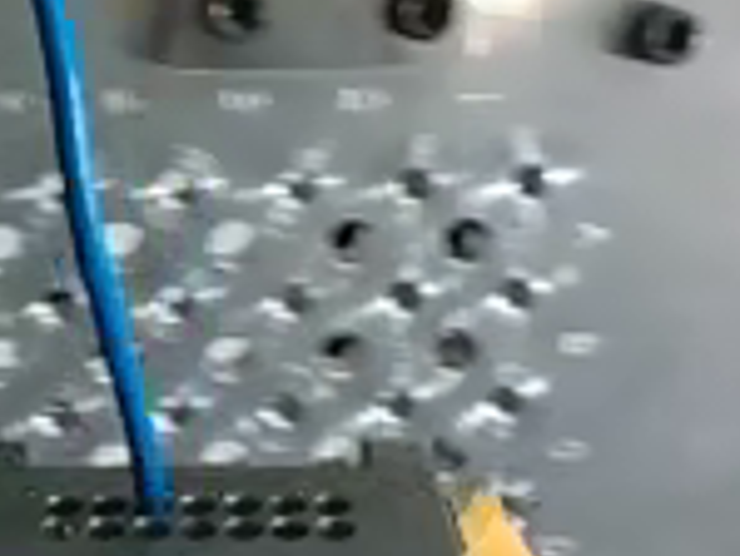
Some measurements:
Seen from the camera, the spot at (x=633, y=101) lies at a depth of 0.261 metres.
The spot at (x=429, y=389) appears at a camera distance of 0.268 metres.
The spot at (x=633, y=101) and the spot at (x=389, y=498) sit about 0.152 metres from each other.
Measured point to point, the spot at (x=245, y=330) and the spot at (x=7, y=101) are 0.056 metres apart.
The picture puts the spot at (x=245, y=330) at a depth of 0.256 metres.
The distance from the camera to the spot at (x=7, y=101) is 0.236 metres.
